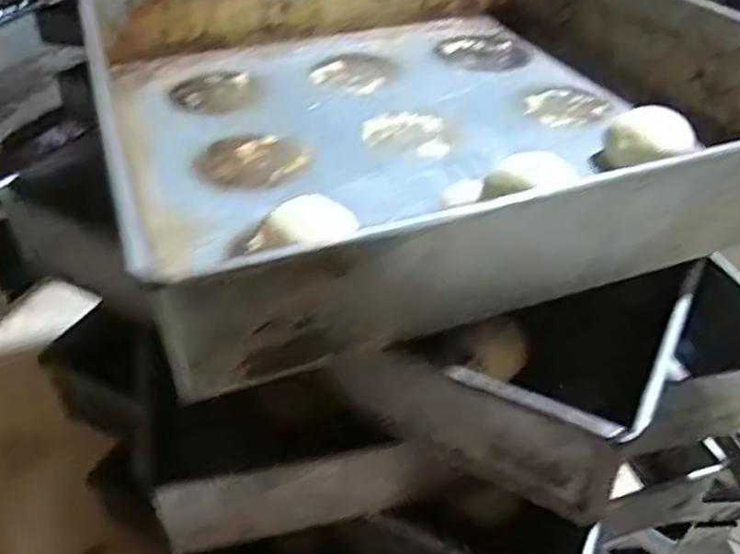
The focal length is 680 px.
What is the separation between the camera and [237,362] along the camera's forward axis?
0.286 m

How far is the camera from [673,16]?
0.496m

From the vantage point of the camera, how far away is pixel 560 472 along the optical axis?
315 millimetres

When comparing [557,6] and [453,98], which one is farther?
[557,6]

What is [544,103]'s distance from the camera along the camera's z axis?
526 mm

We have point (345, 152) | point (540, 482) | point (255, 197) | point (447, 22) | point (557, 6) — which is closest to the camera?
point (540, 482)

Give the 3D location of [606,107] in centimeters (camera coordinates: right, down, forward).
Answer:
(17.7, -12.8, 51.4)

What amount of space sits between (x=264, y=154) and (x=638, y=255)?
0.810 ft

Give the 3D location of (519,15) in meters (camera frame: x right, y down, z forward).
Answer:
(0.143, -0.252, 0.653)

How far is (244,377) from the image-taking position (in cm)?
29.2

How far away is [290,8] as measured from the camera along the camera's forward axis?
0.603 metres

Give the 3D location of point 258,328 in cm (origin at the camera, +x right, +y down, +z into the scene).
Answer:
(-4.6, 2.1, 28.0)

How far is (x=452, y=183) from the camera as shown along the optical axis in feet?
1.419

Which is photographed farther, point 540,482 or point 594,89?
point 594,89

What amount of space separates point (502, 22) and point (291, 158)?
12.50 inches

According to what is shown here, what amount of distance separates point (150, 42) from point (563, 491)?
0.482 m

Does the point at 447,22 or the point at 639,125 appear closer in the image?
the point at 639,125

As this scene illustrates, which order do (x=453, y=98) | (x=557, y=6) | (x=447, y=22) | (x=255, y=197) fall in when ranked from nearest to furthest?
(x=255, y=197), (x=453, y=98), (x=557, y=6), (x=447, y=22)

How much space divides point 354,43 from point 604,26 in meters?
0.212

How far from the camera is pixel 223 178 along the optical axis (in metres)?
0.434

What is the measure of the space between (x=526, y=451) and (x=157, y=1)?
0.468m

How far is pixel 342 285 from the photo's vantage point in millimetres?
281

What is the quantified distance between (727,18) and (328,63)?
0.977 feet
